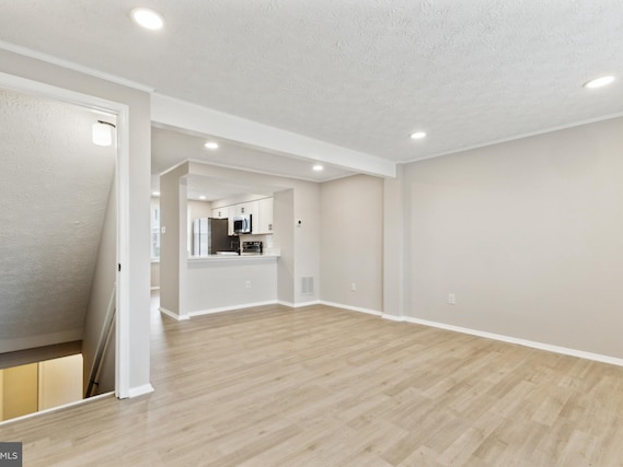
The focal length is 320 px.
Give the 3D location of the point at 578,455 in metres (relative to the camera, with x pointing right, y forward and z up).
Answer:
(1.49, 1.85, -1.25)

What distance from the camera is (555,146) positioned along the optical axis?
11.7ft

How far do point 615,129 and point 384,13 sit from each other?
9.85 ft

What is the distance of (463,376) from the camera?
9.37 ft

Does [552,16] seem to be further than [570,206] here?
No

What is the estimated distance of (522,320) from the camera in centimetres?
377

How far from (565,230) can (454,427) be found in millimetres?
2601

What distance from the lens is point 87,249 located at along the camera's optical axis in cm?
378

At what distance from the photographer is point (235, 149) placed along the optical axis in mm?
3961

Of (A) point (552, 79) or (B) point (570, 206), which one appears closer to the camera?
(A) point (552, 79)

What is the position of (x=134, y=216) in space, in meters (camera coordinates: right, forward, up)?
(-1.35, 2.34, 0.13)

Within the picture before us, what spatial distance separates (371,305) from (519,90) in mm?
3676

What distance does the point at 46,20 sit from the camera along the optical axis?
1.66 metres

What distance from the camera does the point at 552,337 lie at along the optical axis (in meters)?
3.57

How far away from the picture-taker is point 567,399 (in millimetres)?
2487

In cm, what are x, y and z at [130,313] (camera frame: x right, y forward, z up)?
(-136, 231, -60)

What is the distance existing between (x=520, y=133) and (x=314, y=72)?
2.71 m

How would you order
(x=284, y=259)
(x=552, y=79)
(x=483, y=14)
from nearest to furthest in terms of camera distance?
(x=483, y=14), (x=552, y=79), (x=284, y=259)

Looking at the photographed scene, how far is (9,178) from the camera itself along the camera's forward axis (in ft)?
8.68

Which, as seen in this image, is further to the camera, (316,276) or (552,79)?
(316,276)

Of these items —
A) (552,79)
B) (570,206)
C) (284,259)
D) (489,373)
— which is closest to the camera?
(552,79)

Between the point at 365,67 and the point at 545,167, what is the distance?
2658mm

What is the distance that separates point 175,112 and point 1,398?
16.6 ft
